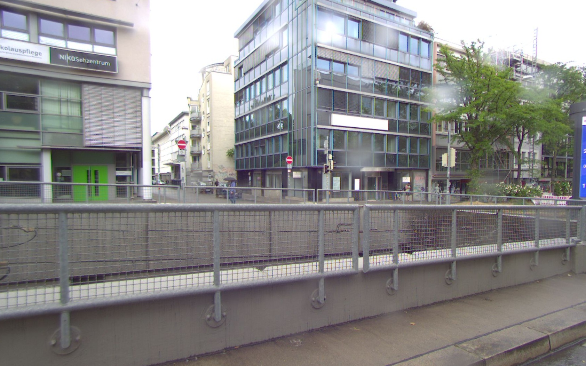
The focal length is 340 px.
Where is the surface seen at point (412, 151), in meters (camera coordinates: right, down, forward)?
(11.68, -2.96, 33.63)

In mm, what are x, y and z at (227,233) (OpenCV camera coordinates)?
(-2132, 1592, 11094)

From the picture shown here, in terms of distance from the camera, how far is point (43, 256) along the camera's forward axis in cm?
871

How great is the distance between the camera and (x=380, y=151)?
31.2 m

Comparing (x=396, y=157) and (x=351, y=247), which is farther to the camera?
(x=396, y=157)

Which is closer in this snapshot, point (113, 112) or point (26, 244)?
point (26, 244)

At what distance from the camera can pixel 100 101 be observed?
1986 centimetres

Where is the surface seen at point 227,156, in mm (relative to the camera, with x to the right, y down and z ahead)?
(-10412, -4075, 54189)

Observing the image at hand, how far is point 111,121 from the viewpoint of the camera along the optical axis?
793 inches

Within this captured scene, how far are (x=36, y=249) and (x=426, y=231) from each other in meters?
9.24

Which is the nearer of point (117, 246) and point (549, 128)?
point (117, 246)

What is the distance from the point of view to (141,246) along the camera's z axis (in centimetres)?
982

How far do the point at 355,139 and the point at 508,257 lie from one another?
2585 cm

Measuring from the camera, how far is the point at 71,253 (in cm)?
898

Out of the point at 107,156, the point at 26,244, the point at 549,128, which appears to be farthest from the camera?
the point at 549,128

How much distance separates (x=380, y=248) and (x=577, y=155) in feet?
30.4

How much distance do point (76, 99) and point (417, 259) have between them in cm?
2010

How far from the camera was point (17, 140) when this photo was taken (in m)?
18.1

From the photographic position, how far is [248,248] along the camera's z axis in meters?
11.5

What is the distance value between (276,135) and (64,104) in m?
19.4

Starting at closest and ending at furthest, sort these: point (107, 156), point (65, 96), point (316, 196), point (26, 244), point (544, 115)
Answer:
point (26, 244)
point (316, 196)
point (65, 96)
point (107, 156)
point (544, 115)

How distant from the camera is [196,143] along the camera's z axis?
198 feet

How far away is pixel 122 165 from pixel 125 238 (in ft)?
45.7
